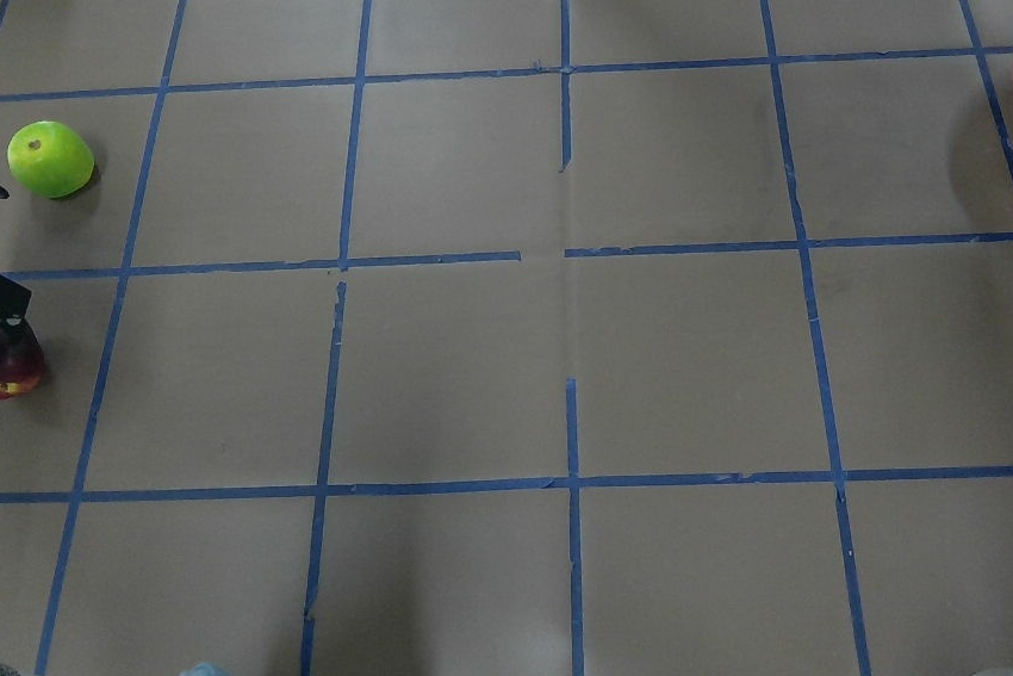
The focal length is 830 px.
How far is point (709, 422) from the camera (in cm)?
80.1
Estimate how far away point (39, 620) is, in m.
0.760
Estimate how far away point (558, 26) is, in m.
1.008
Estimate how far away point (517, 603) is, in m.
0.742
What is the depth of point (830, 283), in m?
0.858
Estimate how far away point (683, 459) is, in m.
0.789
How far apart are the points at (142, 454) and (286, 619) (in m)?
0.223
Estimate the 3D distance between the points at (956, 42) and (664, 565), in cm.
68.4
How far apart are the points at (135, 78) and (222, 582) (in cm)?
61.1
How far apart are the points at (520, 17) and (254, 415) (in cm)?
55.7
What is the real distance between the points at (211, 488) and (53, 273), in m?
0.317
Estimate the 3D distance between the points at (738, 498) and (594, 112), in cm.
44.9
